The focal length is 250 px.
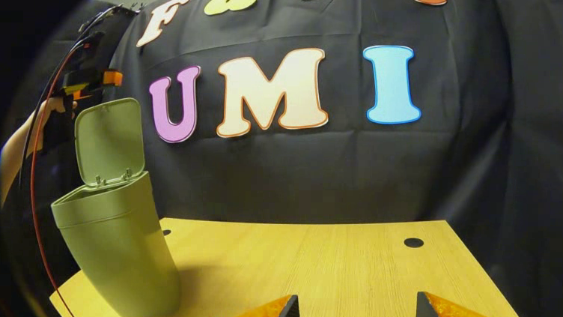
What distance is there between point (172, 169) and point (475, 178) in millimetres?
1208

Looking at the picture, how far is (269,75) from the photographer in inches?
32.02

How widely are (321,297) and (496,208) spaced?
30.94 inches

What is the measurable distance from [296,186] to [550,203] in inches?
35.48

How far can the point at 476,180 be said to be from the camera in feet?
2.08

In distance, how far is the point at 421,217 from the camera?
28.50 inches

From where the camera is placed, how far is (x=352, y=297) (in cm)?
40.6

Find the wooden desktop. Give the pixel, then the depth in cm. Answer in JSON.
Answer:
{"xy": [344, 274], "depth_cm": 49.8}

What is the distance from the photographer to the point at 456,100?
63.0 cm

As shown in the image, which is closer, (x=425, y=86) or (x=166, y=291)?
(x=166, y=291)

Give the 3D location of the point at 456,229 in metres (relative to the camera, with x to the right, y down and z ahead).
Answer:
(0.647, 0.297, 0.683)

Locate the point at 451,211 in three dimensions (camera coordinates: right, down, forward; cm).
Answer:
(60.3, 20.9, 68.1)

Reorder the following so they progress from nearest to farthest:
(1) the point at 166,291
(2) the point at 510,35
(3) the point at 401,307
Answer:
(3) the point at 401,307, (1) the point at 166,291, (2) the point at 510,35

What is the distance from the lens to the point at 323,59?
756 millimetres

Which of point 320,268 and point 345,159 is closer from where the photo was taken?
point 320,268

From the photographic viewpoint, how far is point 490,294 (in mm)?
273

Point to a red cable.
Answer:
(34, 210)

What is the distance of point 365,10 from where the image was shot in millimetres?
700

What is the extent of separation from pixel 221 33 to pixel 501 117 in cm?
115.4
